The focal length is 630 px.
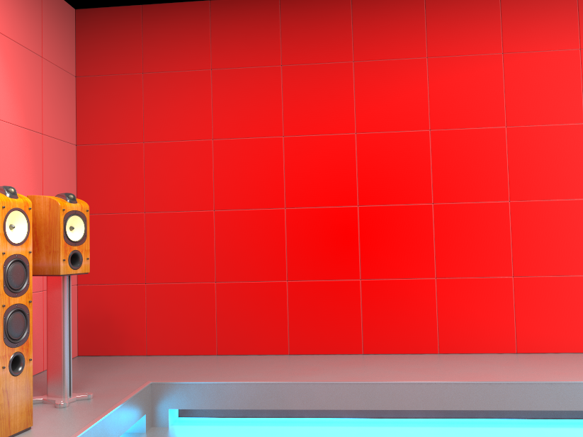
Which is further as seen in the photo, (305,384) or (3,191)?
(305,384)

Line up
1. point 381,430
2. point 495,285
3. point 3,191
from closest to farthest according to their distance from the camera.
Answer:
point 3,191, point 381,430, point 495,285

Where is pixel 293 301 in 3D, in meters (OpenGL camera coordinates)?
(0.01, -0.57, -4.31)

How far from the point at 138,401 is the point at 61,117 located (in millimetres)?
2040

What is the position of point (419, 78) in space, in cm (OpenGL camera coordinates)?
(87, 95, -427)

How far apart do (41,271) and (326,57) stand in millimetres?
2362

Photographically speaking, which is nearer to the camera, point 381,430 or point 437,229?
point 381,430

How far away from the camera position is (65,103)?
4.33 m

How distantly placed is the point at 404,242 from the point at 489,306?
695 mm

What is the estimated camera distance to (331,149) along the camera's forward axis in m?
4.31

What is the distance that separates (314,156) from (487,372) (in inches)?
69.4

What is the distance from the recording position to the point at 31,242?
275 cm

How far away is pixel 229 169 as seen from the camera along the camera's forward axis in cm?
438

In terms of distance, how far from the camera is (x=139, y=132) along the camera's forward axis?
444cm

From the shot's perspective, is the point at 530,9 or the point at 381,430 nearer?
the point at 381,430

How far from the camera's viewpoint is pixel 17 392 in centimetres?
264

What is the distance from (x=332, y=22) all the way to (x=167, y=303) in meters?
2.27

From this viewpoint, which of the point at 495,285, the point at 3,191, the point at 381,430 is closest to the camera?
the point at 3,191

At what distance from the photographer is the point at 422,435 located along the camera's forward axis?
10.9 ft

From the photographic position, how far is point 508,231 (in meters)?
4.19

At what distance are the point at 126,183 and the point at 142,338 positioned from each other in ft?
3.60

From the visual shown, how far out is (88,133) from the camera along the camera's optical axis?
4.48m

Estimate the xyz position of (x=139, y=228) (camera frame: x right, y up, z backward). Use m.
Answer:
(-1.07, -0.07, -4.42)
